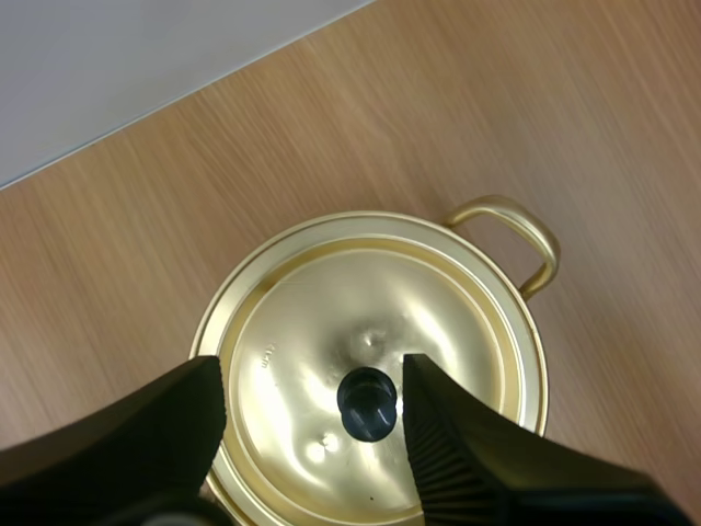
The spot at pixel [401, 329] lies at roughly 206 mm from the camera.
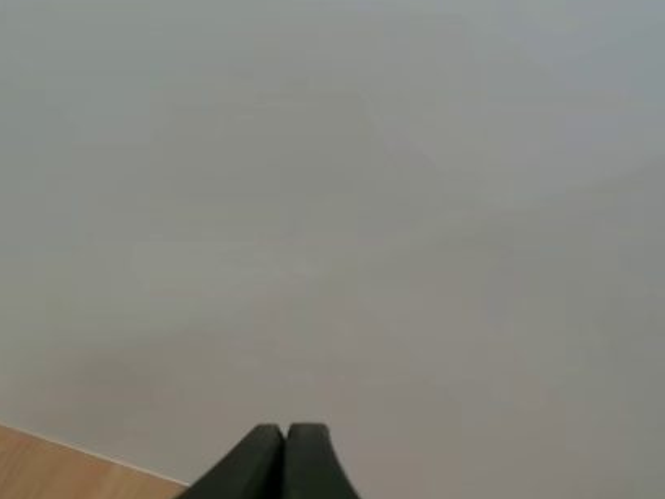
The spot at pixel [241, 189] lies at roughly 396 mm from the camera.
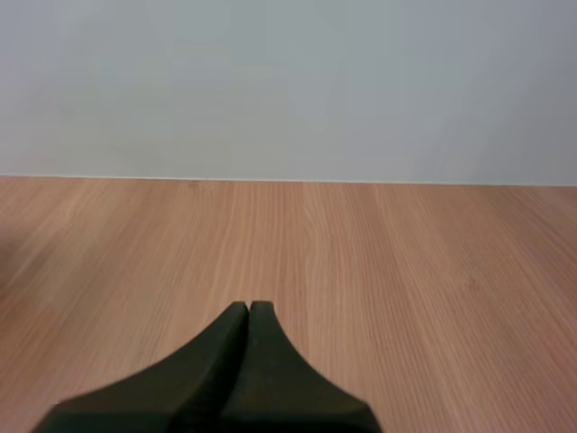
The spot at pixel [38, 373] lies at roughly 225 mm from the camera.
